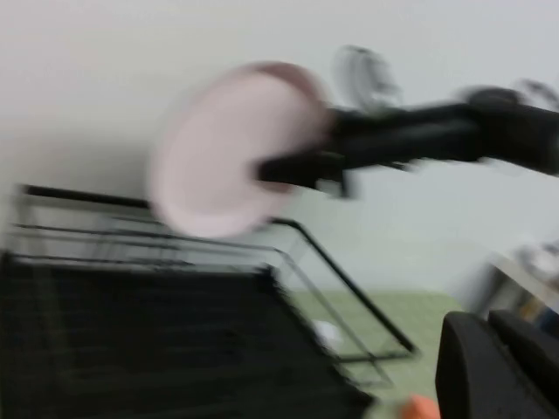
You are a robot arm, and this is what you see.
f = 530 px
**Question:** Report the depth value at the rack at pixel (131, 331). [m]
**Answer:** 0.640 m

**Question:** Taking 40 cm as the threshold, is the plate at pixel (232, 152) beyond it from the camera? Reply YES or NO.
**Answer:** YES

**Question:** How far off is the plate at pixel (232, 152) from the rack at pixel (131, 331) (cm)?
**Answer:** 26.8 cm

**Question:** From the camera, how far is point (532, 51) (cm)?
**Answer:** 90.4 cm

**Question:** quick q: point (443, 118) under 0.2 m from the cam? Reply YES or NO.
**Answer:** NO

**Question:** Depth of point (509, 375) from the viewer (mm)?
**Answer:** 83 mm

